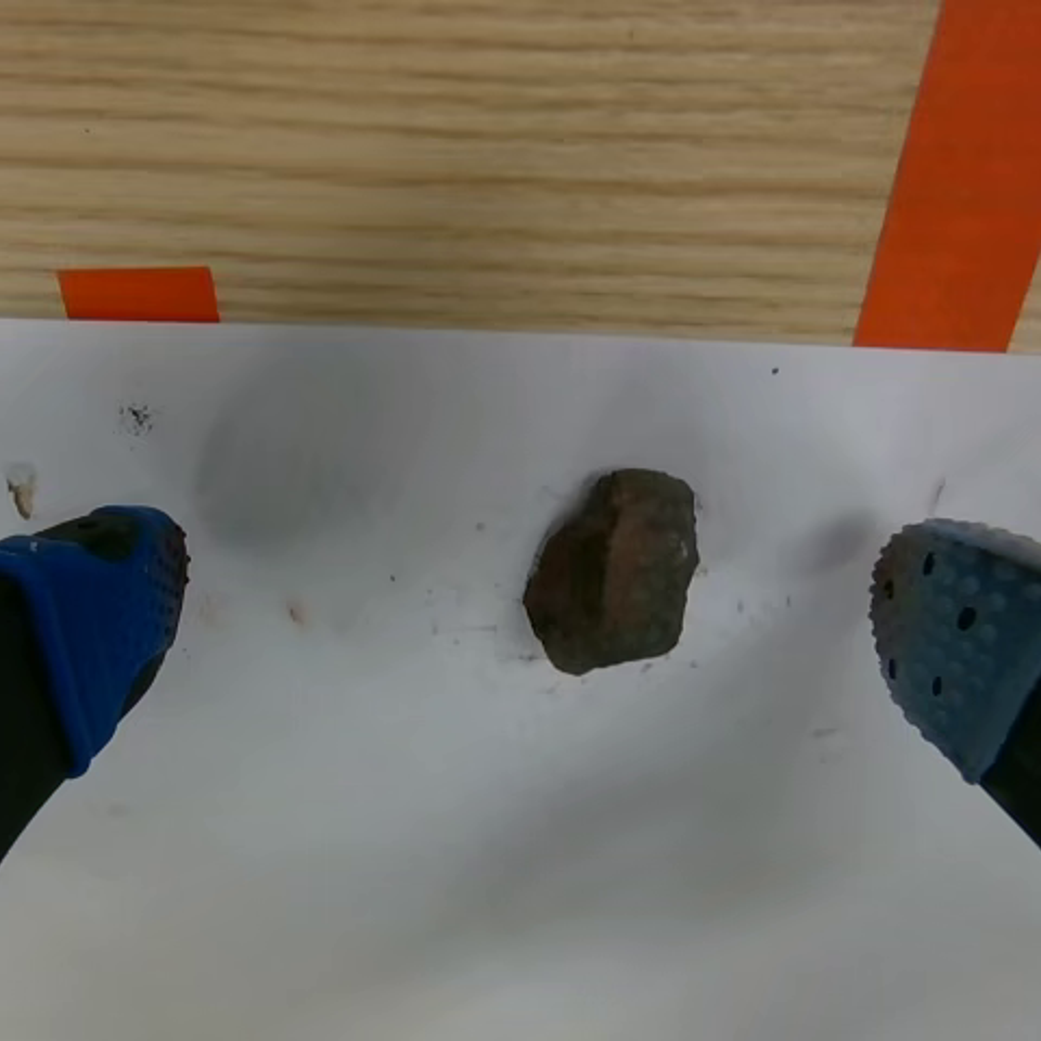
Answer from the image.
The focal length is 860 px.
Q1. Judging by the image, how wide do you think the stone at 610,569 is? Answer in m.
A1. About 0.021 metres

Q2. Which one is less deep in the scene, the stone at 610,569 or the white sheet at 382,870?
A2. The stone

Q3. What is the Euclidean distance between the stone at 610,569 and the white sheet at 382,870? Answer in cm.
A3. About 8.1 centimetres

